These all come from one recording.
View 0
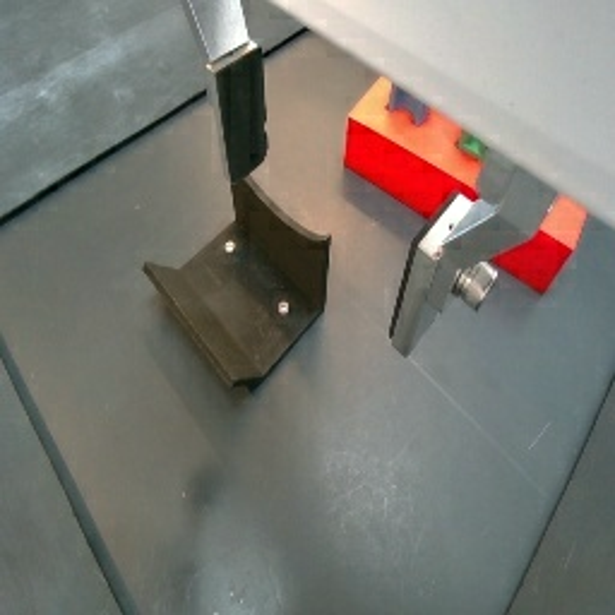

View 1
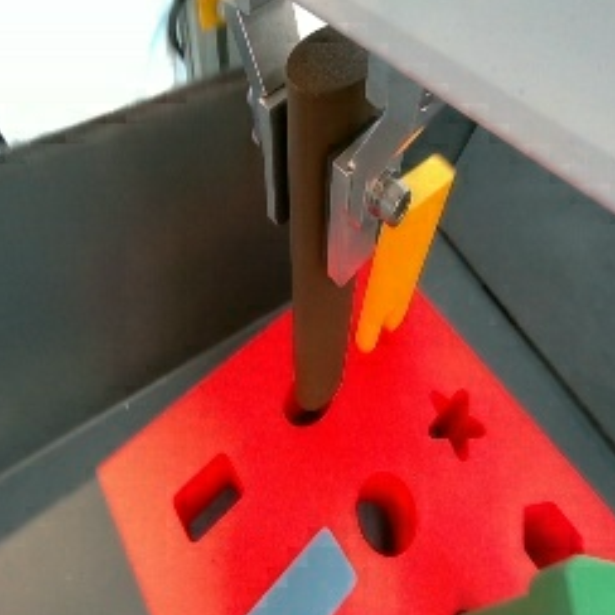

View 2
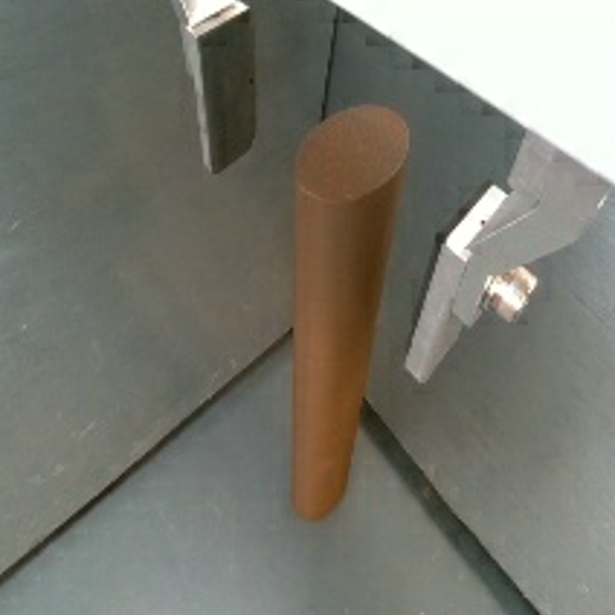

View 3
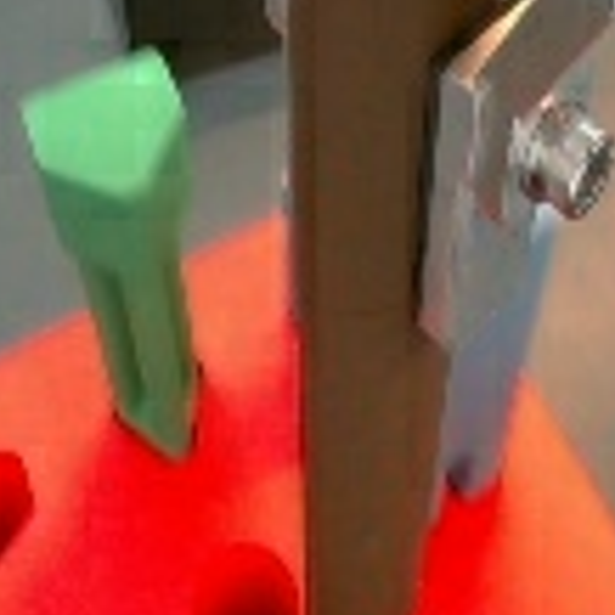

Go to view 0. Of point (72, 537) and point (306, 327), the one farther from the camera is point (306, 327).
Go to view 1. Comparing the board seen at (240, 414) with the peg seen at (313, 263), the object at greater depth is the board.
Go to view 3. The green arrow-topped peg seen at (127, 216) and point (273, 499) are 10.0 cm apart.
